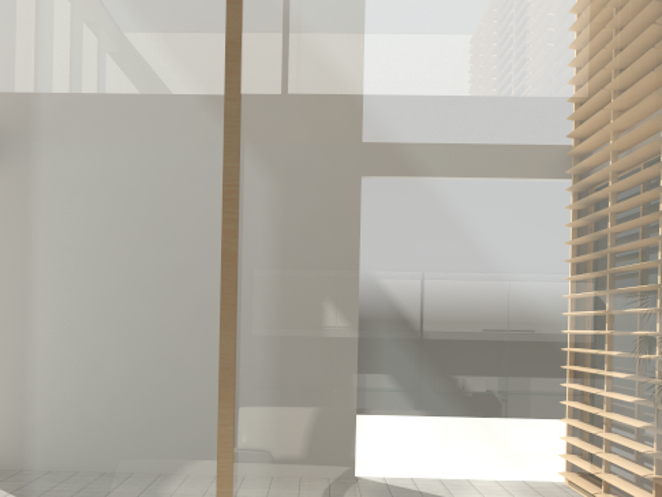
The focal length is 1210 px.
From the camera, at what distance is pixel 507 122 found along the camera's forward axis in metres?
3.76

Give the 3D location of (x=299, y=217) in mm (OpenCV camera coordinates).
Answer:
(-97, -93, 3728)

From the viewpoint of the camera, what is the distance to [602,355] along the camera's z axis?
3714 mm

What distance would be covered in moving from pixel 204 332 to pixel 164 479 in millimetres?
475

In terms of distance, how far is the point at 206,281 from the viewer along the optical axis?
3739 millimetres

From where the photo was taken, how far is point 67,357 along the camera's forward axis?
372 cm

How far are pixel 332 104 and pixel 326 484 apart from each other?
116 centimetres

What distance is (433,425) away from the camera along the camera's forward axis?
3.69 metres

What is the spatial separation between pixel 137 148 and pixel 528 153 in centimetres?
120

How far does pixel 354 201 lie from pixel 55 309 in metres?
0.99

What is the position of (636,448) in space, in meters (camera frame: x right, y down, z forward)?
(0.93, 0.61, 3.70)

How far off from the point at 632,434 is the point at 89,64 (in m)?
2.02

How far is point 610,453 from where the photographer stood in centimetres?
369

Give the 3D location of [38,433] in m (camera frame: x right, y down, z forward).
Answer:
(-0.91, 0.58, 3.70)

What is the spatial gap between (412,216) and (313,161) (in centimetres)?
35

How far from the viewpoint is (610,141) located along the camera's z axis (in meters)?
3.76

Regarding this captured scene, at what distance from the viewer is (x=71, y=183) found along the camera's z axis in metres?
3.75

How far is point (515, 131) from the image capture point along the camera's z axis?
12.3ft
